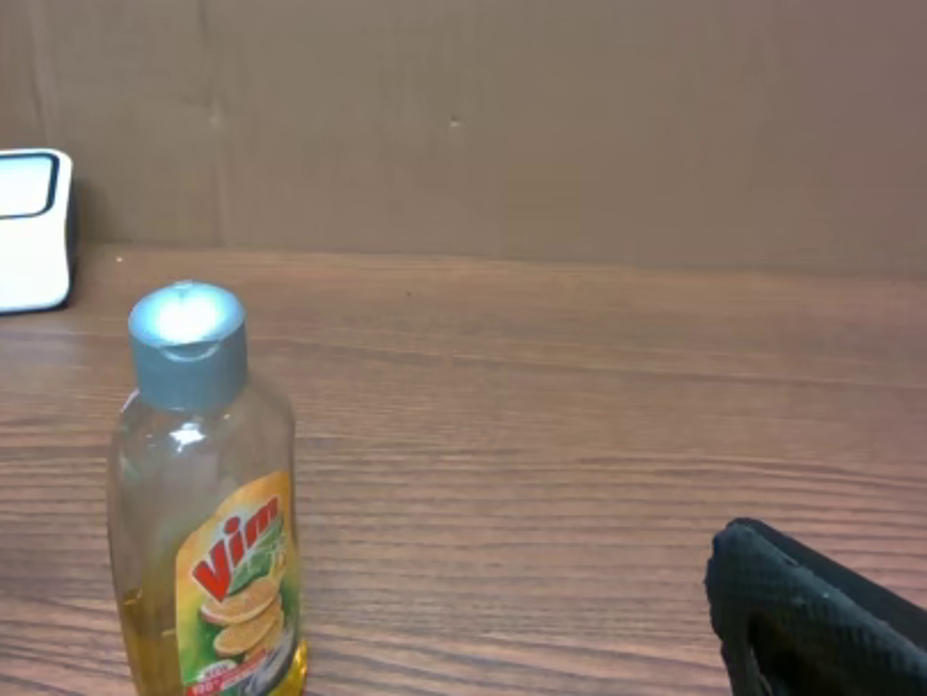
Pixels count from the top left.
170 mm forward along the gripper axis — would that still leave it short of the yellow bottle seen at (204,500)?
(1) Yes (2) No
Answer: (2) No
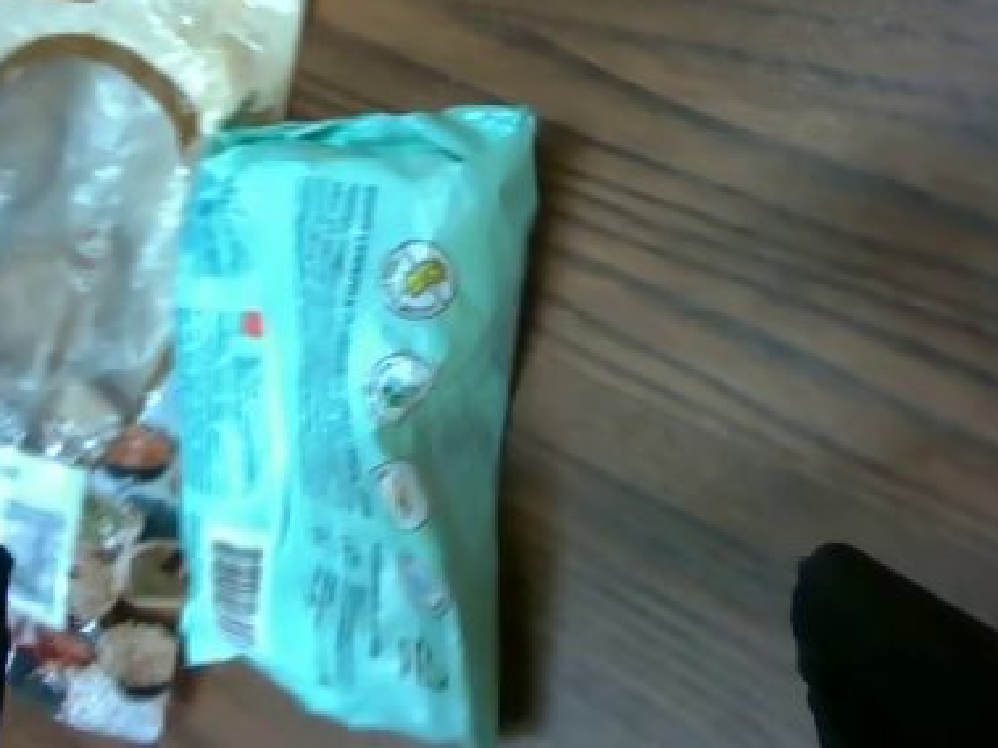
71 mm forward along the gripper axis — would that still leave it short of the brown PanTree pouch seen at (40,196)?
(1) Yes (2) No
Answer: (1) Yes
